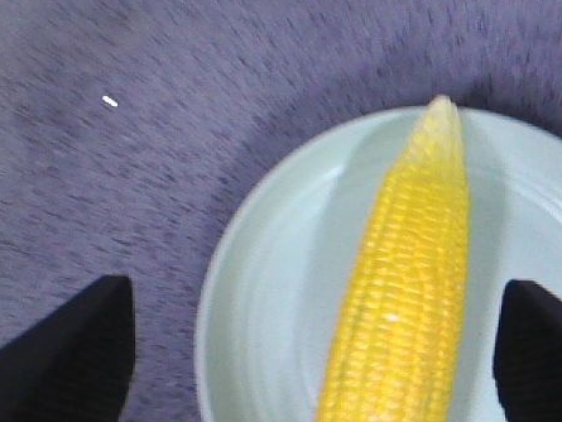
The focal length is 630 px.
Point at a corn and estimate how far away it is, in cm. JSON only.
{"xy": [384, 401], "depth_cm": 22.2}
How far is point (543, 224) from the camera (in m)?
0.266
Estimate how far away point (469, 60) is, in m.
0.294
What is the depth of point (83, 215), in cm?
30.9
